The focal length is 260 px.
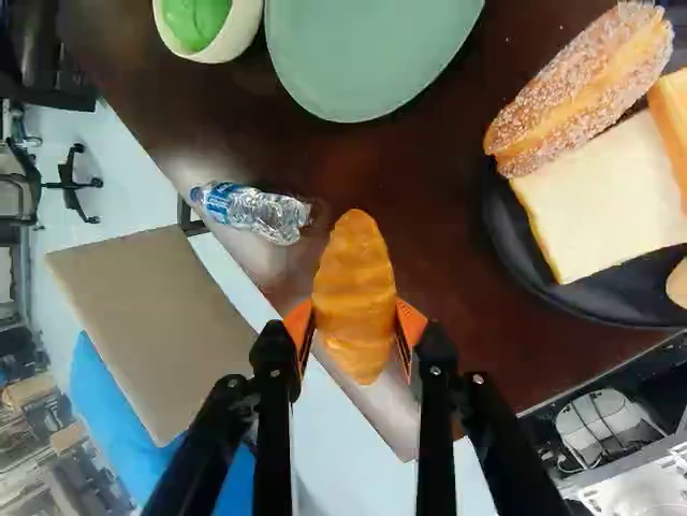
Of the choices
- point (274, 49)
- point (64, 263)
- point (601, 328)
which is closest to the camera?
point (601, 328)

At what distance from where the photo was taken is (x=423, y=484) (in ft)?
0.268

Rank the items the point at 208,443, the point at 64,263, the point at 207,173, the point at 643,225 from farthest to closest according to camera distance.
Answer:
the point at 64,263
the point at 207,173
the point at 643,225
the point at 208,443

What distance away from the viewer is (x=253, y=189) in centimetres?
34.9

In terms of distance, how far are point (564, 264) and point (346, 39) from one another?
1.065 ft

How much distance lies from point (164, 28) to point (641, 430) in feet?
3.482

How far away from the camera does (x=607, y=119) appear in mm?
173

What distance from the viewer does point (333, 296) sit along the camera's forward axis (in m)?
0.166

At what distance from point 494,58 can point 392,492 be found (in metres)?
1.811

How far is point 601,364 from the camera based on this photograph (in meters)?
0.247

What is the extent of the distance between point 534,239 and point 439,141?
0.449ft

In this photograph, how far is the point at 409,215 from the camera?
11.76 inches

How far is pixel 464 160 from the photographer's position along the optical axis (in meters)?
0.263

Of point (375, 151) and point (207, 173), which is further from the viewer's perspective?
point (207, 173)

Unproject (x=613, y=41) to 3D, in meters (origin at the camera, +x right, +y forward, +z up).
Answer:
(0.168, 0.155, 0.146)

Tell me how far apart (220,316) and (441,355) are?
2.064ft

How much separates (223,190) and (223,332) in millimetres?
392

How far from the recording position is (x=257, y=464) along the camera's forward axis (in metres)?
0.088

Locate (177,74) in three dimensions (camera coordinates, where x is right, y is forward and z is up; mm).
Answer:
(-287, 410, 313)

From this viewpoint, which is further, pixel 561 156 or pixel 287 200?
pixel 287 200

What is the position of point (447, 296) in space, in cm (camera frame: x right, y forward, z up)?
(10.8, 29.8, -3.4)

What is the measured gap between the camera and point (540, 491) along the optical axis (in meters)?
0.078

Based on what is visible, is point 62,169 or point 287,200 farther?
point 62,169
